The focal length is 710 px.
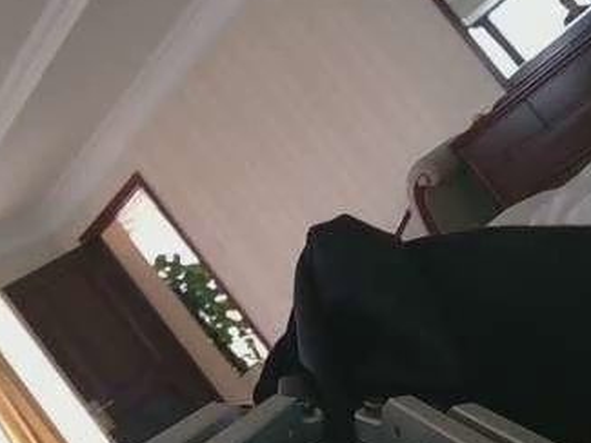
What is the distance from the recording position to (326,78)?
3.970 meters

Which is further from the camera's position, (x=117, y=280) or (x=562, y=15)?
(x=117, y=280)

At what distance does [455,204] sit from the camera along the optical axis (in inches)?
130.14

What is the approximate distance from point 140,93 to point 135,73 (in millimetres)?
186

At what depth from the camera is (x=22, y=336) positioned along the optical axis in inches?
186.77

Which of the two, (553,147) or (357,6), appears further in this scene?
(357,6)

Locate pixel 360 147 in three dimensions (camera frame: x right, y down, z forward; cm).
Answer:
(36.6, -41.0, 400.0)

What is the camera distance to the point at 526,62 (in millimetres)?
3381

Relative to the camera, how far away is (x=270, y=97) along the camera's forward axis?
4183 millimetres

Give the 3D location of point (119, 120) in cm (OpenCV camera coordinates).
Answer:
(-115.9, -66.2, 469.1)

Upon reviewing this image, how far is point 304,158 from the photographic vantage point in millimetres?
4202

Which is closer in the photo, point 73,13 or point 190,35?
point 73,13

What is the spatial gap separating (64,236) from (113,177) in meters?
0.716

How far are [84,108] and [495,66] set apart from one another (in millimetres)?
2392

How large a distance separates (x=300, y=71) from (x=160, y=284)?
2.225 m

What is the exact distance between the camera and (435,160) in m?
3.150

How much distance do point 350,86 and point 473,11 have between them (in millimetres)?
786

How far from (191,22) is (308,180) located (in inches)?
45.10

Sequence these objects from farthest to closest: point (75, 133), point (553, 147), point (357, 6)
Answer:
point (75, 133), point (357, 6), point (553, 147)

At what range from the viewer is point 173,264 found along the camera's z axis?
5.232 metres

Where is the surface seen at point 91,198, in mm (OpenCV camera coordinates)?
(-1473, -163, 5162)

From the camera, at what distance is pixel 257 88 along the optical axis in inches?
165.42

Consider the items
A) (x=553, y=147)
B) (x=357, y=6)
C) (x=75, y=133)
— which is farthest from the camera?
(x=75, y=133)
